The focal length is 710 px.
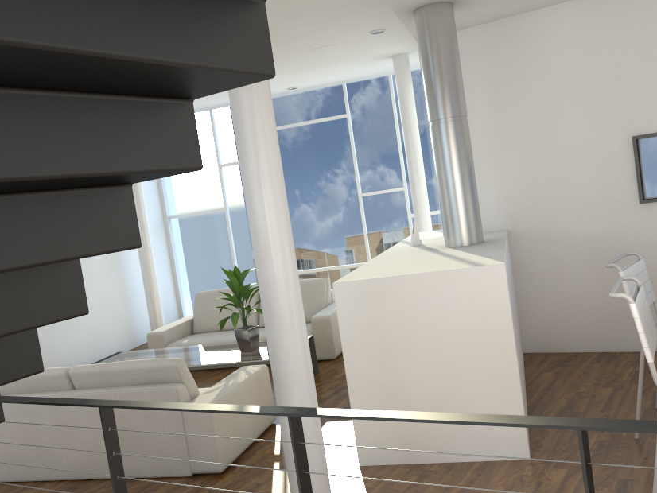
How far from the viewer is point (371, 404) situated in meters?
3.15

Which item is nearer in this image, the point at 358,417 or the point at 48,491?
the point at 358,417

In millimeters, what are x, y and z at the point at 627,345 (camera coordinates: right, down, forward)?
(1871, 619, 4437)

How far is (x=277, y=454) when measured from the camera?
11.5 ft

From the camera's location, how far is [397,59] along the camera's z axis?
6313 mm

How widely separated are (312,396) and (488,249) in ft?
4.93

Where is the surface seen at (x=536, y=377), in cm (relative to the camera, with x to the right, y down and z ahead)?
(123, 77, 418)

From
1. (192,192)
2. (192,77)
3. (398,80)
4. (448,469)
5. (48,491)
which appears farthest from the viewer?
(192,192)

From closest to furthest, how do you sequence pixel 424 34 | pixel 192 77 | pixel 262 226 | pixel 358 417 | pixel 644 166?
pixel 192 77 < pixel 358 417 < pixel 262 226 < pixel 424 34 < pixel 644 166

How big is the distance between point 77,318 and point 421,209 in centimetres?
328

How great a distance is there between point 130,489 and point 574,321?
9.54 feet

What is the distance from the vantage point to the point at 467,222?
13.1 ft

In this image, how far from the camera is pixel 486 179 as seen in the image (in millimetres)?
4758

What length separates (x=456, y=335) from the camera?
9.93ft

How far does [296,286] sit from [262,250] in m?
0.18

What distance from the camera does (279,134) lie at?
25.5 feet

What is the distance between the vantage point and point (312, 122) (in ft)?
25.0

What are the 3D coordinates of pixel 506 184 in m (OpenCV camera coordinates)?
(1.18, -0.41, 4.69)

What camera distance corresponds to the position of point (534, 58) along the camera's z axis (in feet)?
14.8

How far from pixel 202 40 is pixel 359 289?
190 centimetres

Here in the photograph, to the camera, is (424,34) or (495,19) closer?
(424,34)

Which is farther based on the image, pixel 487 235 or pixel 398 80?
pixel 398 80

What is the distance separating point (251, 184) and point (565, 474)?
1686mm
